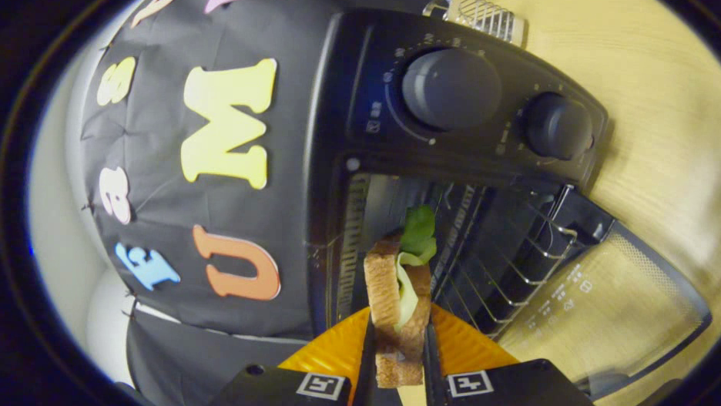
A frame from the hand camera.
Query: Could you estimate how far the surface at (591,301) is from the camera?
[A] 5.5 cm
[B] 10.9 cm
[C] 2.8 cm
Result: [B]
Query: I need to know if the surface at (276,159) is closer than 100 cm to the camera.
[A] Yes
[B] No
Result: [A]
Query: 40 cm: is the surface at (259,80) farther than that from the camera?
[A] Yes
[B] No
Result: [A]
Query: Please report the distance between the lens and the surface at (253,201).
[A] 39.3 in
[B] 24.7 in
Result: [B]
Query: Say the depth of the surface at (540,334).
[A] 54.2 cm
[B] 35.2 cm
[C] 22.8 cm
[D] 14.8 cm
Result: [D]
